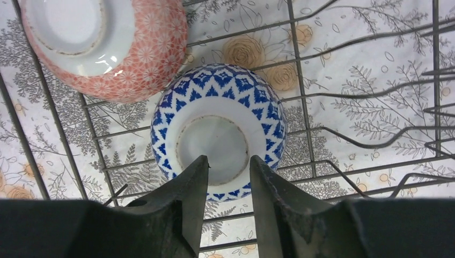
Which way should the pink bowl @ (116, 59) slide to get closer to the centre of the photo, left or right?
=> right
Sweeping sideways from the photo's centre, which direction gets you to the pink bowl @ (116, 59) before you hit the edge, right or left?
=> left
